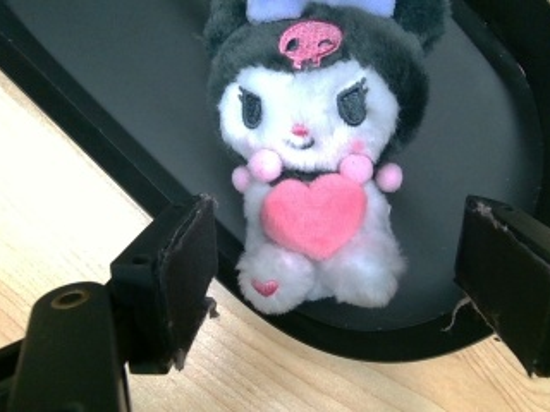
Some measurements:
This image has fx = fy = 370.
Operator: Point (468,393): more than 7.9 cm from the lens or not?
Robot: Yes
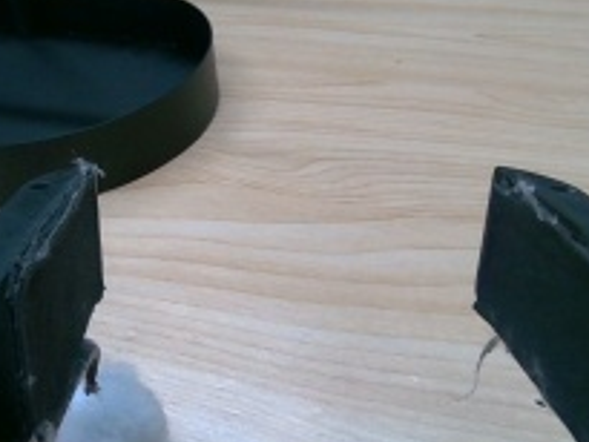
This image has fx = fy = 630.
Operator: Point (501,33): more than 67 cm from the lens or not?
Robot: No
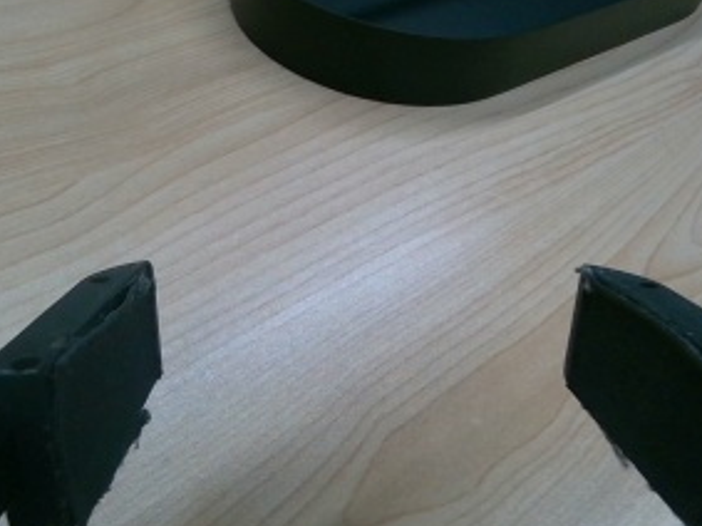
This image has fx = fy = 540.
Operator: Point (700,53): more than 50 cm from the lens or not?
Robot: No
